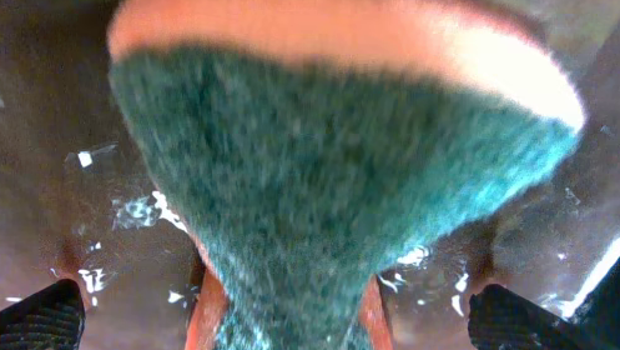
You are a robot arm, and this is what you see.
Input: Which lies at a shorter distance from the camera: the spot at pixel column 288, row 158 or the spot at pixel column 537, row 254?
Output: The spot at pixel column 288, row 158.
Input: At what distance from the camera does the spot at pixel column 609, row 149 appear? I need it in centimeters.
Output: 7.8 cm.
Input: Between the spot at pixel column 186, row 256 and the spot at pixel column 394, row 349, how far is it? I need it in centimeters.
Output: 6.5 cm.
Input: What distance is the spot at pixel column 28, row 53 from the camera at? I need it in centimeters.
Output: 6.2 cm.
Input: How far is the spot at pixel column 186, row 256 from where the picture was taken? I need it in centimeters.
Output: 9.3 cm.
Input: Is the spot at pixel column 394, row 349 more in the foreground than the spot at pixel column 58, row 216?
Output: No.
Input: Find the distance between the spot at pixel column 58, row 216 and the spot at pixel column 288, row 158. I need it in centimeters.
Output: 6.2 cm.
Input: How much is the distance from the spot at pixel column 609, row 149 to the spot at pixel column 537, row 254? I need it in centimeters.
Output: 2.9 cm.
